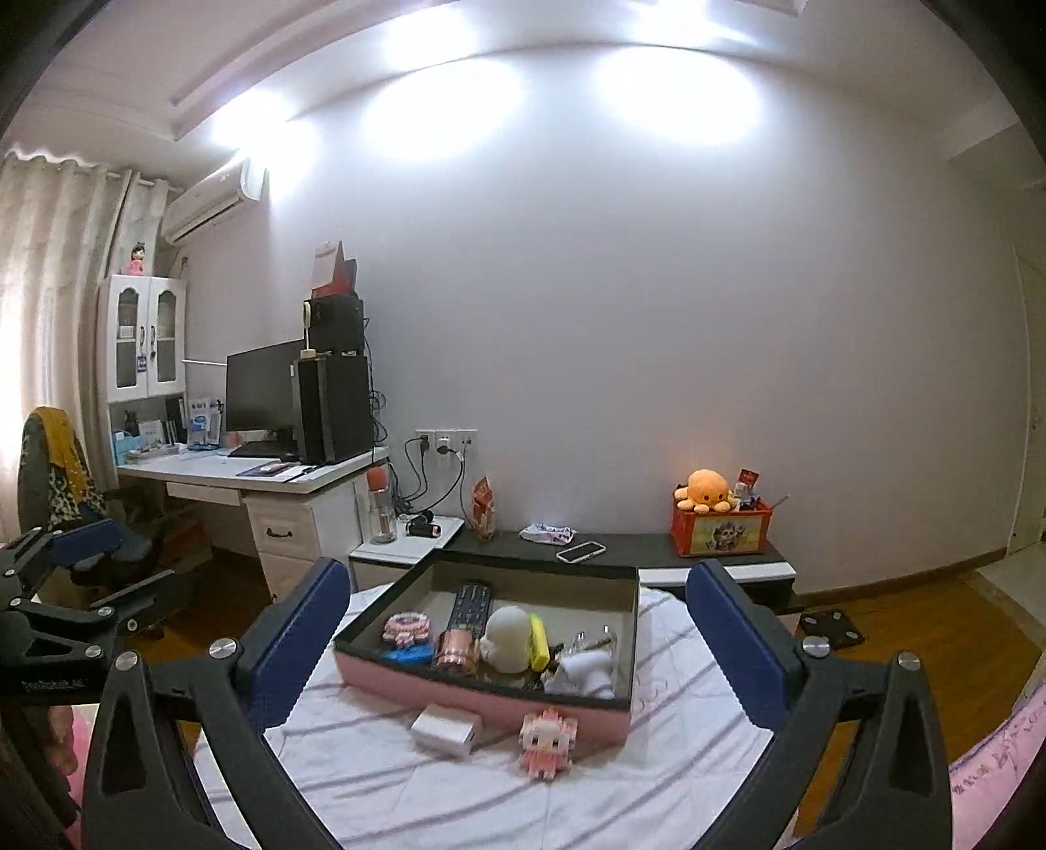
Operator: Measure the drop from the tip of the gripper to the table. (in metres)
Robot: 0.229
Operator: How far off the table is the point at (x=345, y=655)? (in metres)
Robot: 0.041
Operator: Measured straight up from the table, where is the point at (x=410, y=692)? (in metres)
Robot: 0.021
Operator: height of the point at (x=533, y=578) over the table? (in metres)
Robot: 0.026
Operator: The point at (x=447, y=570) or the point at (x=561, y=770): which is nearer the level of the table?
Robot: point at (x=561, y=770)
